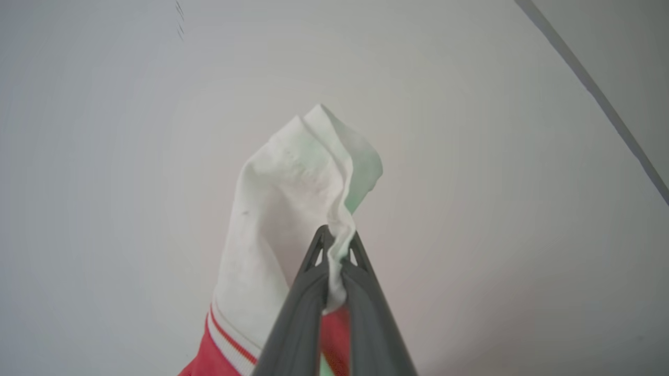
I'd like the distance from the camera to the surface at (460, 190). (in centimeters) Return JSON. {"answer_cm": 29.1}
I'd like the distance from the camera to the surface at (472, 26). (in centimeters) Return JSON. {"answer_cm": 26.9}
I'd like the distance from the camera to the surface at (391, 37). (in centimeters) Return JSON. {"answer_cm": 29.6}
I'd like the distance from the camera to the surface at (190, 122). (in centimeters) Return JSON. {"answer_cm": 37.5}
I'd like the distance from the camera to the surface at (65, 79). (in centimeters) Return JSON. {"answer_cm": 42.2}
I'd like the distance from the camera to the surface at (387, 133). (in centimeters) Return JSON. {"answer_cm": 30.4}
